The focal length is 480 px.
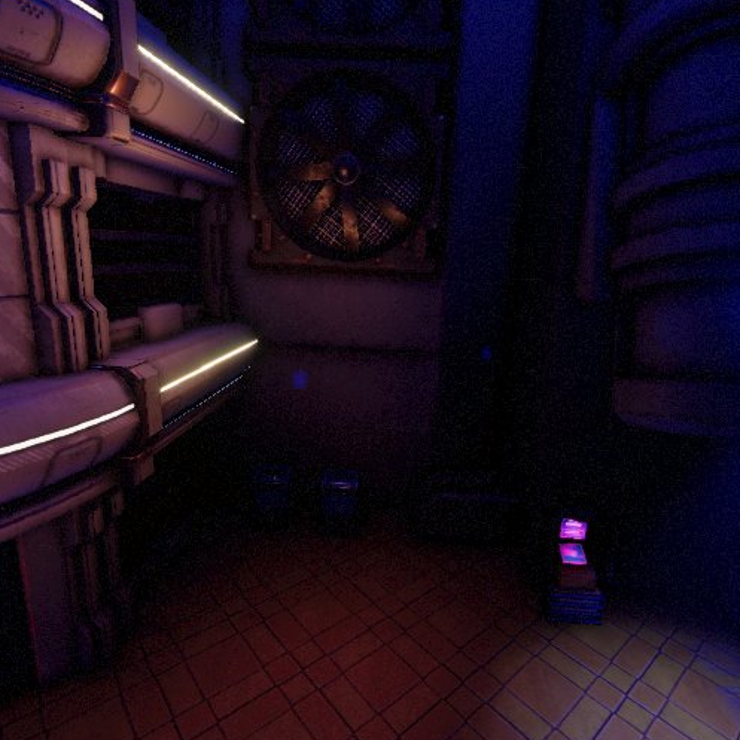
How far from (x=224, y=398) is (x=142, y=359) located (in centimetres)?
334

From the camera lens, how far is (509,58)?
10.9 meters

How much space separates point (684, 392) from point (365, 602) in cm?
660

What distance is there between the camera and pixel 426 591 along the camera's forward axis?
367 inches

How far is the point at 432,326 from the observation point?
11.2m

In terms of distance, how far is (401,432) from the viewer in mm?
11937

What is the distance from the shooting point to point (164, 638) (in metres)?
8.26

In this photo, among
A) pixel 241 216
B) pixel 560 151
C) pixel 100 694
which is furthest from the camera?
pixel 241 216

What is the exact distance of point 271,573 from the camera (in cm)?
982

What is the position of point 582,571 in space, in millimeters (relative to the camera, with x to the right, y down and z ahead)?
(3900, 3656, 8438)

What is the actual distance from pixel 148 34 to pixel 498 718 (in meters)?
10.8

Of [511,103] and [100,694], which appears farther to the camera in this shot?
[511,103]

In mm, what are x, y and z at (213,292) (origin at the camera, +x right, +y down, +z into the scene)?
(-3488, -1762, 11076)

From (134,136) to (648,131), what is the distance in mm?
7554

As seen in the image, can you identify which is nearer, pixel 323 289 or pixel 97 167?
pixel 97 167

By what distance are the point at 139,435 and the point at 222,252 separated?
5.74 metres

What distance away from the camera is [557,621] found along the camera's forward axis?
8471 mm

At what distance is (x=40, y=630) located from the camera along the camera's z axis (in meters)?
7.19

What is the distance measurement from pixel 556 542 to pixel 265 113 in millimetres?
10024

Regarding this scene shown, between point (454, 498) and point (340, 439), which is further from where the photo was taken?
point (340, 439)

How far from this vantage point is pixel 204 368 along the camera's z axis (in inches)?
357

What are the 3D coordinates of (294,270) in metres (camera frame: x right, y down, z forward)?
(-1.62, -2.19, 10.58)

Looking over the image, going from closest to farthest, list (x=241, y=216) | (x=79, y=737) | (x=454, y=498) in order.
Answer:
(x=79, y=737), (x=454, y=498), (x=241, y=216)
